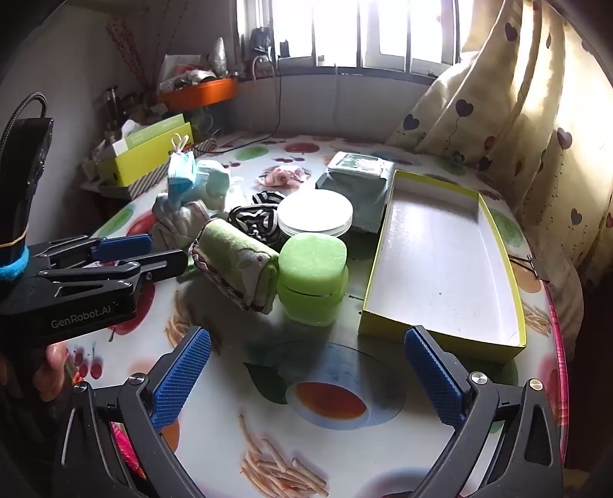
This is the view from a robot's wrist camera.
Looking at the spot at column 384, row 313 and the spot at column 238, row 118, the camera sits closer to the spot at column 384, row 313.
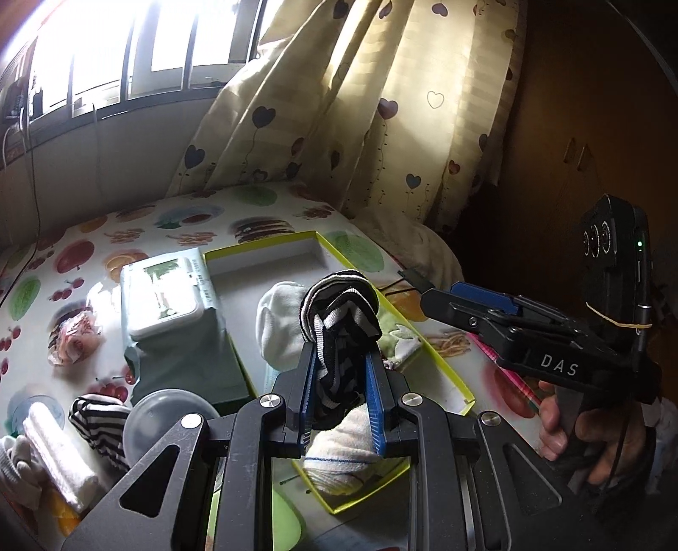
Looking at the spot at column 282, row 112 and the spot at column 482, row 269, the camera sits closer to the spot at column 282, row 112.
